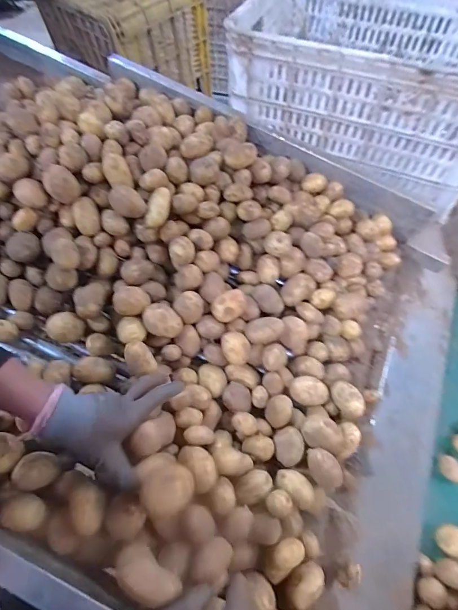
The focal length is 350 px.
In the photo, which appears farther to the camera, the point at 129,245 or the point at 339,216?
the point at 339,216

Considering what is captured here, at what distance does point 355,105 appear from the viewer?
2.062 ft

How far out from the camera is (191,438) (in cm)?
46.1

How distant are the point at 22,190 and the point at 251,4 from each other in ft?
1.844

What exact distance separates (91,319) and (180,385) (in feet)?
0.652

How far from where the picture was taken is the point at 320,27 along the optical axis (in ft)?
2.801

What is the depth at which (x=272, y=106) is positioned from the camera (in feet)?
2.231

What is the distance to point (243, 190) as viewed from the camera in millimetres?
599

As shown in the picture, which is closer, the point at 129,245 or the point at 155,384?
the point at 155,384

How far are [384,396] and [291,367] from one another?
0.211 metres

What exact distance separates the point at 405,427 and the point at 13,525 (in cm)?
64.4

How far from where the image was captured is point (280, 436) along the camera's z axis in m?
0.493

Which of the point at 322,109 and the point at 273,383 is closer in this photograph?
the point at 273,383

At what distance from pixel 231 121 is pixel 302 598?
0.754 meters

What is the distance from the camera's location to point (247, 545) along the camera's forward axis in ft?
1.424

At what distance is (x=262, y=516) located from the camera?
43.0 cm

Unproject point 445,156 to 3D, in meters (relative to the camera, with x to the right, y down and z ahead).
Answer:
(0.393, -0.269, 0.626)

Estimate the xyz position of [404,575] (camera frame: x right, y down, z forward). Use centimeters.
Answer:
(28.8, 44.5, 56.9)

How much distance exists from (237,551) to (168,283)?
15.71 inches

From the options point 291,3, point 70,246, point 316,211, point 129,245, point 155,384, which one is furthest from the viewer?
point 291,3

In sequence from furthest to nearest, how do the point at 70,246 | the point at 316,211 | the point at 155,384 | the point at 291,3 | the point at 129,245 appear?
the point at 291,3 → the point at 316,211 → the point at 129,245 → the point at 70,246 → the point at 155,384

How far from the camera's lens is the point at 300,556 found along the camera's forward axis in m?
0.422

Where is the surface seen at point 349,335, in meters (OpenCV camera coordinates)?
(0.210, 0.052, 0.599)
